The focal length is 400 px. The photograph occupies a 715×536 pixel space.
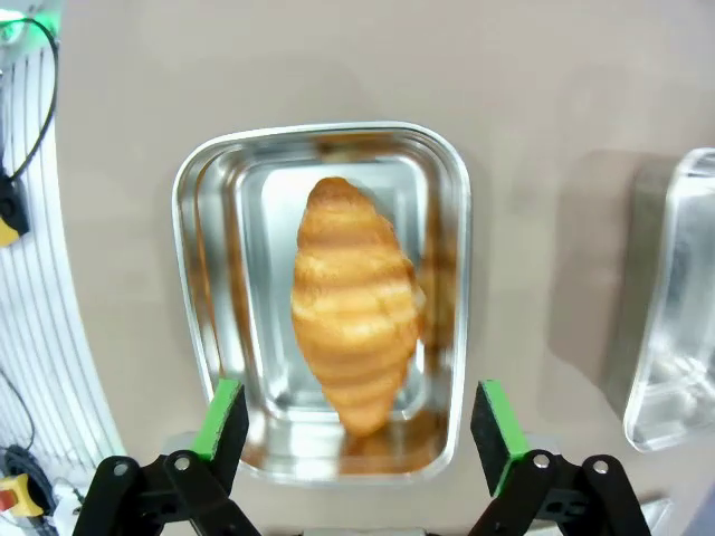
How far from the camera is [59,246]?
38.1 centimetres

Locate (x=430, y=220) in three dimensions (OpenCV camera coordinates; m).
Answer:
(0.037, -0.029, 0.207)

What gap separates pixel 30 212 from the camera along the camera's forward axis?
1.220 ft

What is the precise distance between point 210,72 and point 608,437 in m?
0.37

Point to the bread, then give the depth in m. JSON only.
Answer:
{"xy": [354, 318], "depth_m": 0.184}

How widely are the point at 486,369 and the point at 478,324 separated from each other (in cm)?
3.2

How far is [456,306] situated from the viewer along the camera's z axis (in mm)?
174

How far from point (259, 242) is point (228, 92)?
88 millimetres

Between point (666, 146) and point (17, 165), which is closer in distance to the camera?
point (666, 146)

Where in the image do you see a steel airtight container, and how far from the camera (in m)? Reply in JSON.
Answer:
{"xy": [213, 290], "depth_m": 0.199}

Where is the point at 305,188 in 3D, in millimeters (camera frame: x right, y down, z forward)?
(-28, -47, 210)

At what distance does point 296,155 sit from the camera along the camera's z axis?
19.7cm

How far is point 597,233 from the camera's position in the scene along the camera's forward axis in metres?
0.21

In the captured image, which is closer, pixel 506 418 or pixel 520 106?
pixel 506 418

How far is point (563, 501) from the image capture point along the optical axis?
79mm

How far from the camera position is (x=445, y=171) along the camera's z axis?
16.5 centimetres

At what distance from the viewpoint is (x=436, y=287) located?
21.1 cm

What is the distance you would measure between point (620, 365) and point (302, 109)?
0.24m

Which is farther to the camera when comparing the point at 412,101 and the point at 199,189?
the point at 412,101
